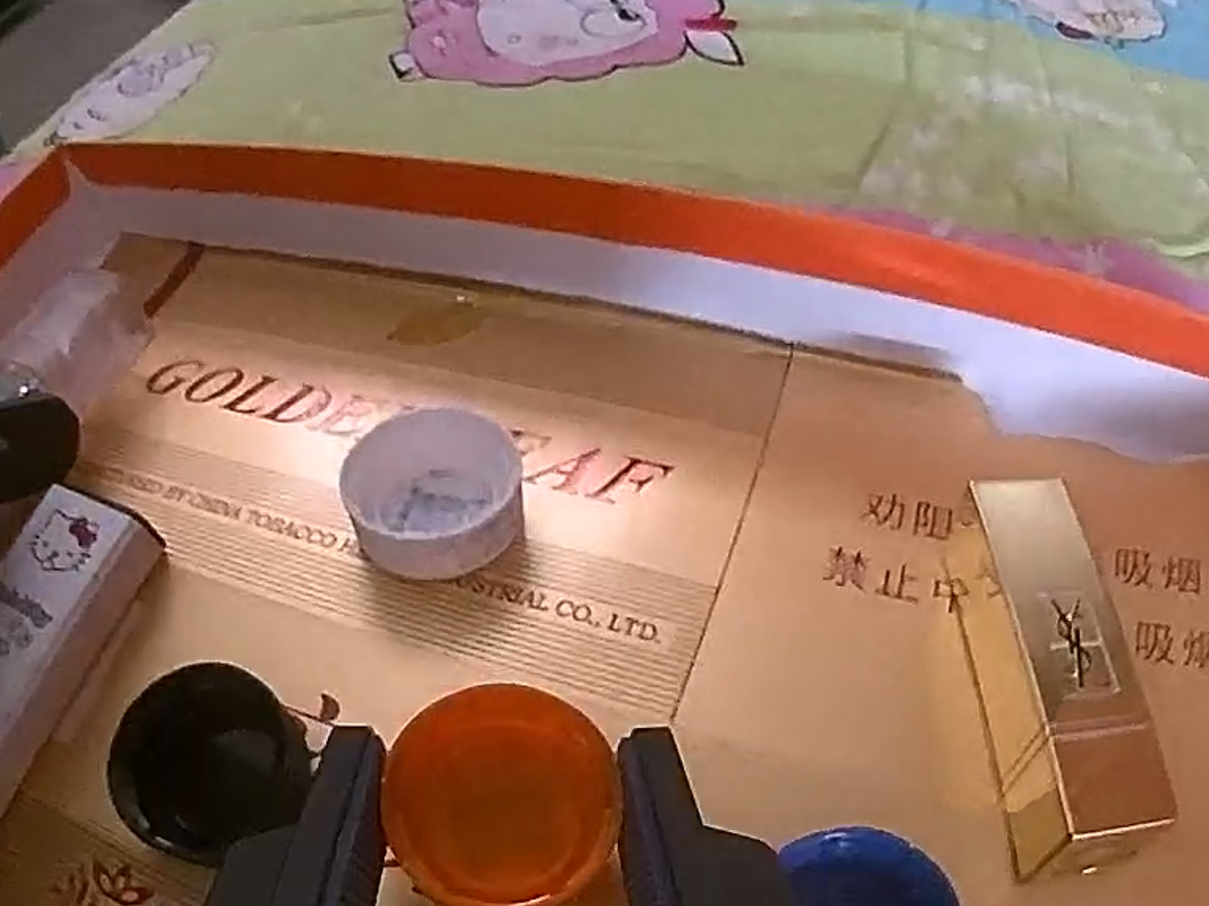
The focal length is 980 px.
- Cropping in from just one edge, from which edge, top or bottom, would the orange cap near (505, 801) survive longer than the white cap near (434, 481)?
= top
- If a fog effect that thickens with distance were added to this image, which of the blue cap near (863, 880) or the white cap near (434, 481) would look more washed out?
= the white cap
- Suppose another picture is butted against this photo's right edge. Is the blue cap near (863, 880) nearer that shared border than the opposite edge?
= yes
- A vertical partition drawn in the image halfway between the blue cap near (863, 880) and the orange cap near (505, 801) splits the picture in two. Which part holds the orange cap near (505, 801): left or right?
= left
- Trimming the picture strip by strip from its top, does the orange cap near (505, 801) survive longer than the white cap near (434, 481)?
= yes
